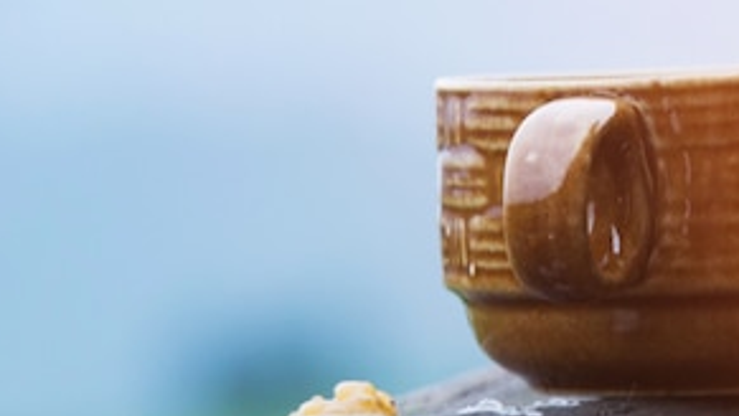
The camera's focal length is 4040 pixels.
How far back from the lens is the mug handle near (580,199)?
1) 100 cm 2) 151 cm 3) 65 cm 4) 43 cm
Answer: 3) 65 cm
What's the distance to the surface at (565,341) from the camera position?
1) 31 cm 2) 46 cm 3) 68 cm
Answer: 3) 68 cm
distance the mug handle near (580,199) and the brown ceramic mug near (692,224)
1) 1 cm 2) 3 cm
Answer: 2) 3 cm
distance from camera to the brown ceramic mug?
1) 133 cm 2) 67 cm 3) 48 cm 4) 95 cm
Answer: 2) 67 cm
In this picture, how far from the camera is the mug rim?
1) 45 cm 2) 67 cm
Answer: 2) 67 cm
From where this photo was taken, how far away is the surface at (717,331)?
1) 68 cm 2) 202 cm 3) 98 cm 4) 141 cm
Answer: 1) 68 cm
